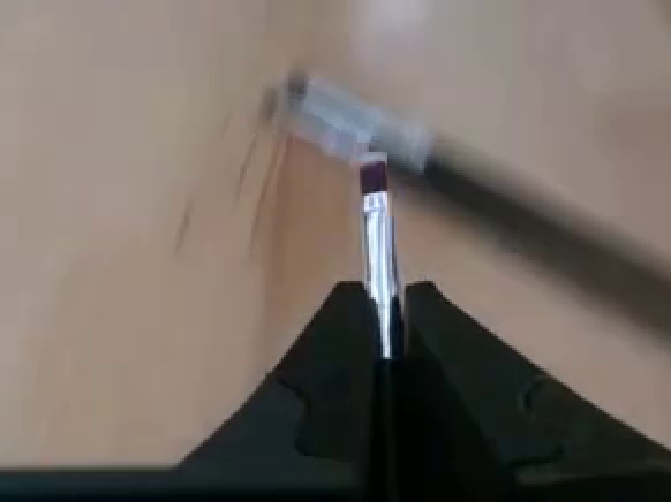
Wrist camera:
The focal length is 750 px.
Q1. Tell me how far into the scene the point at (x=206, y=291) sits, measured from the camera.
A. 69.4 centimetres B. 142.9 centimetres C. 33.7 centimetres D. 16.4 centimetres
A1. D. 16.4 centimetres

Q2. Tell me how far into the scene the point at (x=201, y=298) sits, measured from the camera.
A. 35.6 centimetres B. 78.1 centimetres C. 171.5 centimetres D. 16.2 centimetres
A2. D. 16.2 centimetres

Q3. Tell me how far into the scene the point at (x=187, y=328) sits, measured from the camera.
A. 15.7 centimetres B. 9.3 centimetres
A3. A. 15.7 centimetres

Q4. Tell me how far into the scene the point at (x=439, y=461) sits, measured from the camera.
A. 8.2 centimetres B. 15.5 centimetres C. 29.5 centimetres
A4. A. 8.2 centimetres

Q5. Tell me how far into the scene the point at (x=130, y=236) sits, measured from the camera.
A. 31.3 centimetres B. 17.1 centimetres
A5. B. 17.1 centimetres

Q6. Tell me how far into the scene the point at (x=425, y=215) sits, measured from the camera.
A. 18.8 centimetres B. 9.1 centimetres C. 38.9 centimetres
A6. A. 18.8 centimetres

